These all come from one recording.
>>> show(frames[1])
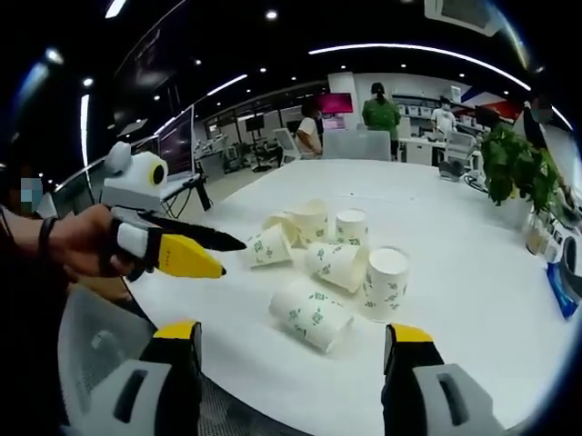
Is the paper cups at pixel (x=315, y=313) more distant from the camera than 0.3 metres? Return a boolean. false
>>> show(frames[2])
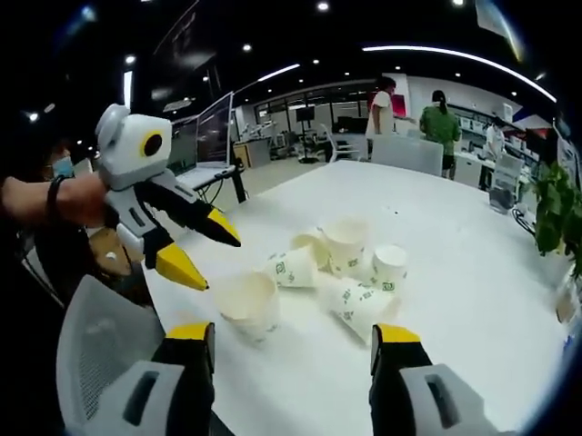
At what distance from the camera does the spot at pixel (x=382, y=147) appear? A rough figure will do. Close to 0.97 metres.
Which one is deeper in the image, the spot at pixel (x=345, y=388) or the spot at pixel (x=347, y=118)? I think the spot at pixel (x=347, y=118).
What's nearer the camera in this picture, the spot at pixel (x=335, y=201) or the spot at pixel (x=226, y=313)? The spot at pixel (x=226, y=313) is closest.
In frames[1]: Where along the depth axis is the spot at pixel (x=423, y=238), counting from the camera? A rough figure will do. It's 0.35 metres away.
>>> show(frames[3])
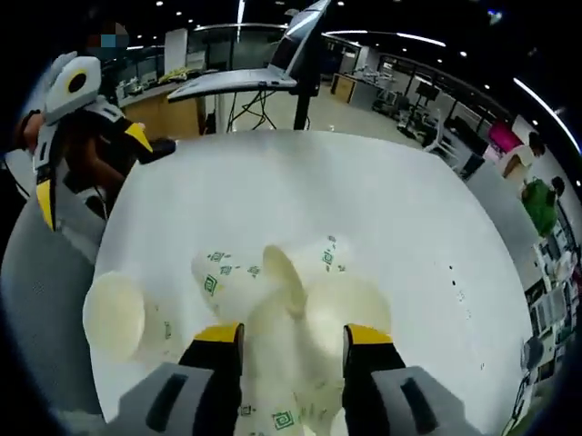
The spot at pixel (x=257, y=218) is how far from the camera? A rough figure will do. About 0.28 metres.
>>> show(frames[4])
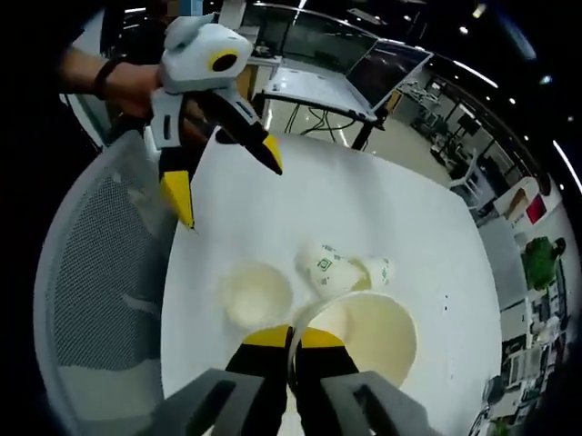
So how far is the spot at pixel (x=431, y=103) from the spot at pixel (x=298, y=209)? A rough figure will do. The distance is about 5.28 metres.
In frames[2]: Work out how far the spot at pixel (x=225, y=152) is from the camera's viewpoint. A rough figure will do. I'd estimate 0.52 metres.
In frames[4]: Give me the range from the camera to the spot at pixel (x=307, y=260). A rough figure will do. Somewhere near 0.27 metres.
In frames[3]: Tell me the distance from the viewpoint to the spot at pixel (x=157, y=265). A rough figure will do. The spot at pixel (x=157, y=265) sits about 0.21 metres away.
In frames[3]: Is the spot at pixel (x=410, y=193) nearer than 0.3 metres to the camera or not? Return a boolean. false
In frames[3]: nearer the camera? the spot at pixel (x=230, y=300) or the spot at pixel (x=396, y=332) The spot at pixel (x=230, y=300) sits closer.
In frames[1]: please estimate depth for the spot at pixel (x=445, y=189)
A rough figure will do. The spot at pixel (x=445, y=189) sits about 0.56 metres away.
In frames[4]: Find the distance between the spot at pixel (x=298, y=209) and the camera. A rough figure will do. It's roughly 0.37 metres from the lens.
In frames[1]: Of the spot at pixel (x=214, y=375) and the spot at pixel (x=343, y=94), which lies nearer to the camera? The spot at pixel (x=214, y=375) sits closer.
